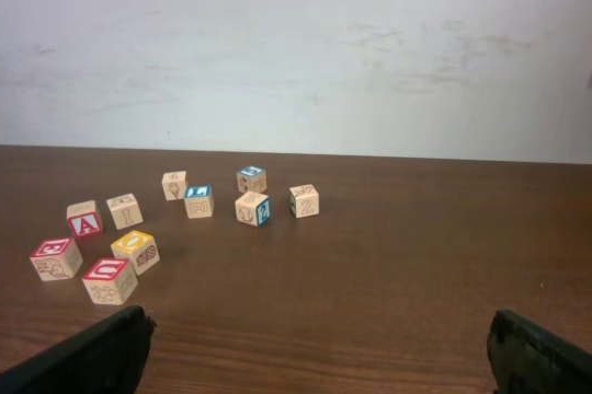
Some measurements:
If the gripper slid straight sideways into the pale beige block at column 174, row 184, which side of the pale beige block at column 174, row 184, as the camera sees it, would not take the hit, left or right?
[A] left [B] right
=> [A] left
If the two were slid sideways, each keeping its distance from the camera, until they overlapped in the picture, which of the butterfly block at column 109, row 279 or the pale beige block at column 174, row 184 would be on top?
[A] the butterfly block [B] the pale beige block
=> [A] the butterfly block
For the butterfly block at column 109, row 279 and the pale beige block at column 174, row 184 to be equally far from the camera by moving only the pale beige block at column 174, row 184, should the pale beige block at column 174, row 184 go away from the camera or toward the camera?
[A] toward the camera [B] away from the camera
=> [A] toward the camera
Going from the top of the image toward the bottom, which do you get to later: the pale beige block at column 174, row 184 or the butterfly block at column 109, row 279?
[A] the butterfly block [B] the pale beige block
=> [A] the butterfly block
